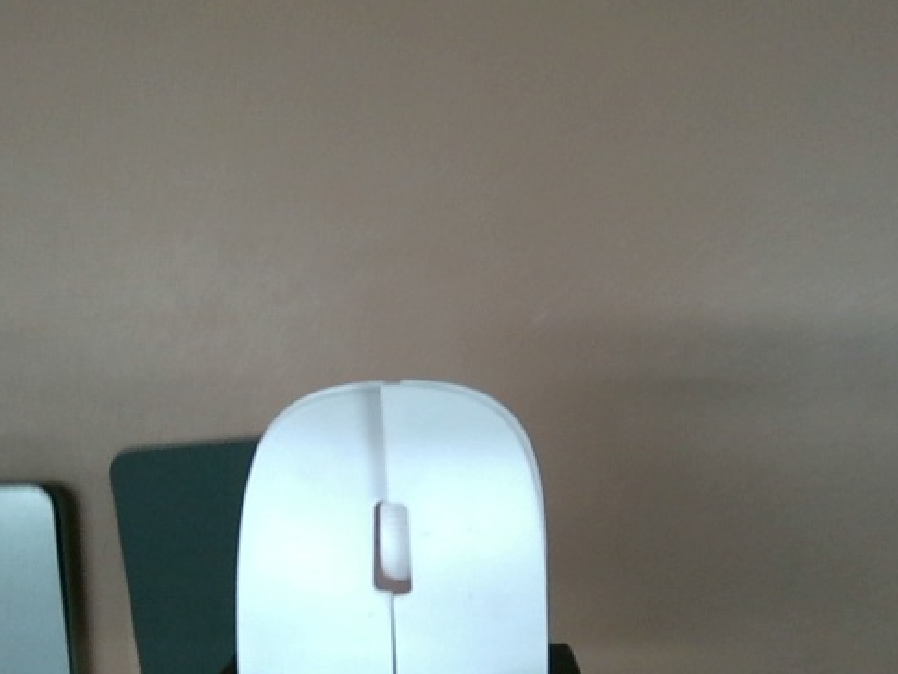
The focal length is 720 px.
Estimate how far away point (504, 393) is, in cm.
30.6
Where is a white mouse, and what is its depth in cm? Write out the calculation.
Pixel: (395, 636)
Edges: (237, 624), (545, 624)
Span in pixels = 545 - 237 = 308 px
Actual span ≈ 5.9 cm
Depth = focal length × actual span / span in pixels = 720 × 5.9 / 308 = 13.8 cm
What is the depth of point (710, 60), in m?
0.29
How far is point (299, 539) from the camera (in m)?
0.14
